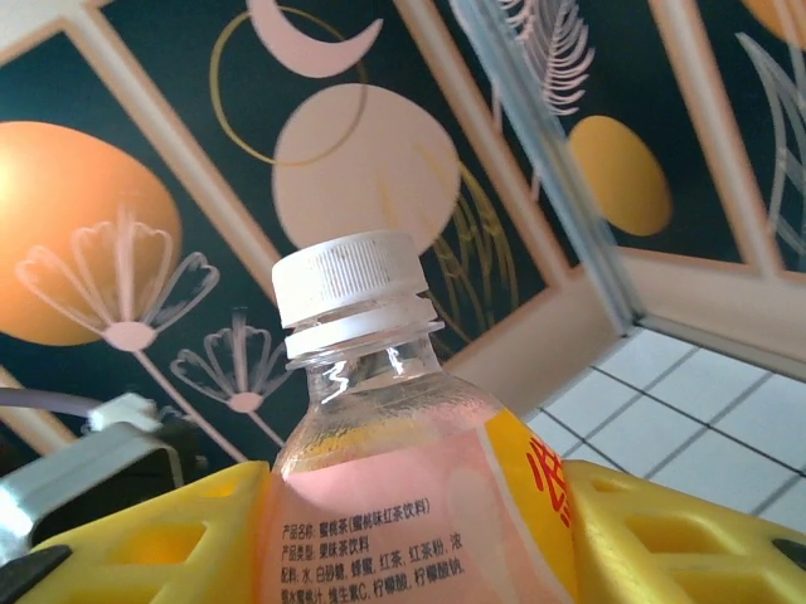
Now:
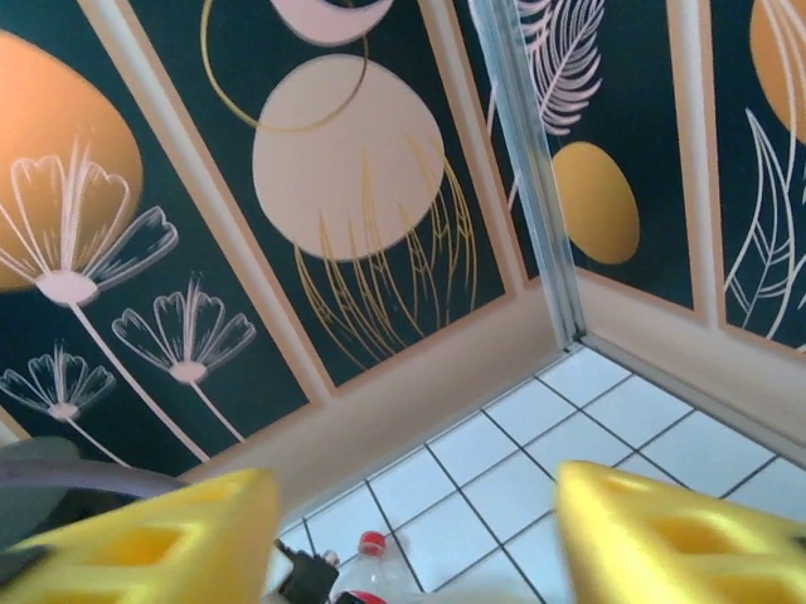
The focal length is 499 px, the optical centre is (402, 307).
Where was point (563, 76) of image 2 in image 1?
[556, 55]
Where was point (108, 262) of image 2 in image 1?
[160, 308]
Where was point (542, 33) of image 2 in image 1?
[528, 20]
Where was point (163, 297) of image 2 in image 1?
[213, 335]
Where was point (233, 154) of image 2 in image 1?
[257, 193]
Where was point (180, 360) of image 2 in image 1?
[237, 392]
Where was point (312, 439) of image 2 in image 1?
hidden
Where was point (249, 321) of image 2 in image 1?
hidden
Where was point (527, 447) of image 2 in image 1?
[588, 438]
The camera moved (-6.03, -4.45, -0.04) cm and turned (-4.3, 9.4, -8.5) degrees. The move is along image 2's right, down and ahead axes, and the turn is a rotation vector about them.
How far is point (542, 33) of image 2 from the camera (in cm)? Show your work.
Same point in image 1: (528, 20)
Lens distortion: small
Without the rotation = (528, 20) rotated by (4.3, -9.4, 8.5) degrees = (491, -4)
Disparity in x = 491 − 542 = -51 px
Pixels from centre = 491 − 402 = 89 px
Depth = (focal length × move right − pixels from centre × move ahead) ÷ disparity = (499 × (-6.03) − 89 × (-0.04)) ÷ (-51) = (-3008.97 − (-3.56)) ÷ (-51) = -3005.41 ÷ (-51) = 58.9 cm
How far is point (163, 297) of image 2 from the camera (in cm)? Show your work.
Same point in image 1: (213, 335)
Lens distortion: small
Without the rotation = (213, 335) rotated by (4.3, -9.4, 8.5) degrees = (113, 261)
Disparity in x = 113 − 163 = -50 px
Pixels from centre = 113 − 402 = -289 px
Depth = (focal length × move right − pixels from centre × move ahead) ÷ disparity = (499 × (-6.03) − (-289) × (-0.04)) ÷ (-50) = (-3008.97 − 11.56) ÷ (-50) = -3020.53 ÷ (-50) = 60.4 cm
